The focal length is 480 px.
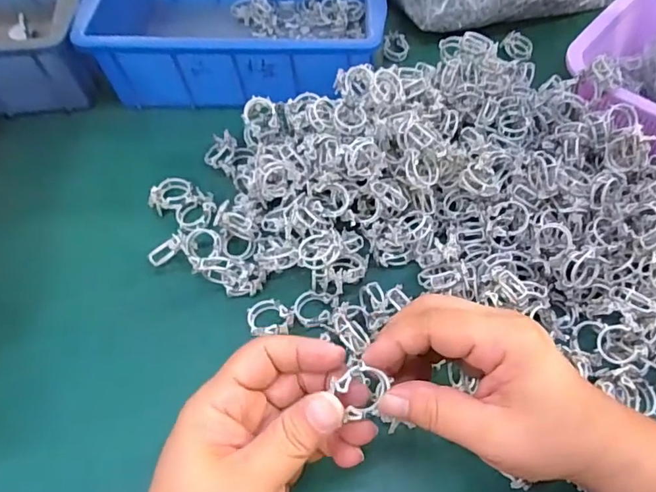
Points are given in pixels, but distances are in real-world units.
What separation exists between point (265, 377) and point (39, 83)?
0.354 metres

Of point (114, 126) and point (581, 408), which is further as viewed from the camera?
point (114, 126)

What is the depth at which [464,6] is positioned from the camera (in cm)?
45.4

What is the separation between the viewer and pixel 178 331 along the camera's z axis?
352 millimetres

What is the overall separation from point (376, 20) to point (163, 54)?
0.571ft

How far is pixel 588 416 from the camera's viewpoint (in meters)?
0.194

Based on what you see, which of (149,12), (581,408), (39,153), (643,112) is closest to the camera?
(581,408)

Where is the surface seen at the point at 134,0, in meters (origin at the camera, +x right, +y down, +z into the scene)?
(-0.181, -0.236, 0.507)

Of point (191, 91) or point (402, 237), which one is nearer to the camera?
point (402, 237)

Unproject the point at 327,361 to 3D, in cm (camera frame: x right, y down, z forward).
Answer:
(0.1, 5.7, 23.7)

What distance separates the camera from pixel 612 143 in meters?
0.314

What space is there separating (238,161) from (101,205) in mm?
112

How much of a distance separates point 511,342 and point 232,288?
20.6 centimetres

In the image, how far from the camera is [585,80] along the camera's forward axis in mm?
339

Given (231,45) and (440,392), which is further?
(231,45)

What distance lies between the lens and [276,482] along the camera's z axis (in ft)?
0.679

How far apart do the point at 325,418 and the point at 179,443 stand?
0.209 feet

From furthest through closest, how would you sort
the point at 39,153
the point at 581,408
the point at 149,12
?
the point at 149,12, the point at 39,153, the point at 581,408

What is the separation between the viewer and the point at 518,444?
19.3 cm

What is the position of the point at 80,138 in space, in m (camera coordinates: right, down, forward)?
(-0.208, -0.092, 0.456)

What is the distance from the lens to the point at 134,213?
16.04 inches

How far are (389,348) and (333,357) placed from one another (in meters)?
0.032

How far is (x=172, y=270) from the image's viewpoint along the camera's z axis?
37.2 cm
